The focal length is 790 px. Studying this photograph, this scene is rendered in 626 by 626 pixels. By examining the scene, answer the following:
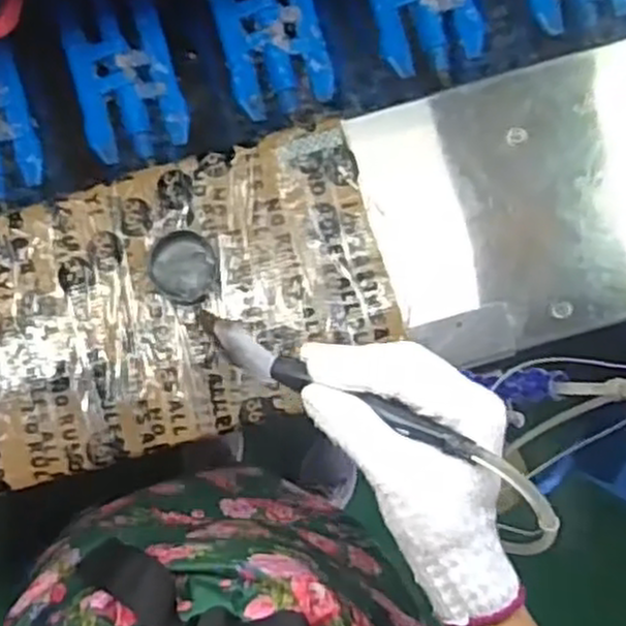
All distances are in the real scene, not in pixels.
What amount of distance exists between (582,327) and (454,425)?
0.36m

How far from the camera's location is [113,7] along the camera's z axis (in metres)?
0.75

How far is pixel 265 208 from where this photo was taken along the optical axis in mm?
713

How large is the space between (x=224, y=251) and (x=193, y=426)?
0.16 m

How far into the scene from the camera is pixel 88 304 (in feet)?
2.29

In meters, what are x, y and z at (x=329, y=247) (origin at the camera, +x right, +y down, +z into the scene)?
(0.013, -0.055, 0.713)

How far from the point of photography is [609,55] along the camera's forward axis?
155.3 cm

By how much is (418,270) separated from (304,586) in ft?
3.04

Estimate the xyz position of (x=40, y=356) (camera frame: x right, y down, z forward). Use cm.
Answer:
(-24.4, 4.0, 69.6)

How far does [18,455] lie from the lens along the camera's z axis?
68.5 cm

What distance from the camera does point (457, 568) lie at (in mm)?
393

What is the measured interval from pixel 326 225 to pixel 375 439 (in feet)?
1.14

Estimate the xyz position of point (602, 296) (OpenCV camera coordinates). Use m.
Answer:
(0.248, -0.011, 0.714)

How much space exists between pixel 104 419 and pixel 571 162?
0.47 m

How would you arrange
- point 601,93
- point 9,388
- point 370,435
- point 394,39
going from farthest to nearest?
1. point 601,93
2. point 394,39
3. point 9,388
4. point 370,435

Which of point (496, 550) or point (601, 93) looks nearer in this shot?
point (496, 550)

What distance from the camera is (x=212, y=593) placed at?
1.471 feet

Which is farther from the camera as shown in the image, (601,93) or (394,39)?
(601,93)

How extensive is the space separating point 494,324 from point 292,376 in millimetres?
328

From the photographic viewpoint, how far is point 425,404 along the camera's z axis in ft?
1.31

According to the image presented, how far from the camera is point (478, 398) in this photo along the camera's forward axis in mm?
406

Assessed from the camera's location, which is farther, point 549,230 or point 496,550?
point 549,230

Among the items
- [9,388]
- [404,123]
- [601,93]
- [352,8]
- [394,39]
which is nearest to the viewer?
[9,388]
